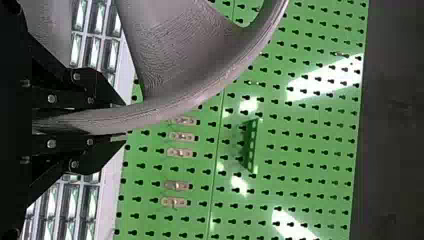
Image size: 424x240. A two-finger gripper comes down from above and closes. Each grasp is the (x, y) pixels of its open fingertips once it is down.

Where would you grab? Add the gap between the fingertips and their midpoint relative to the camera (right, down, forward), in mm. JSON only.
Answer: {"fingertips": [[244, 140], [262, 150]], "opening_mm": 67, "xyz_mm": [123, 72, 659]}

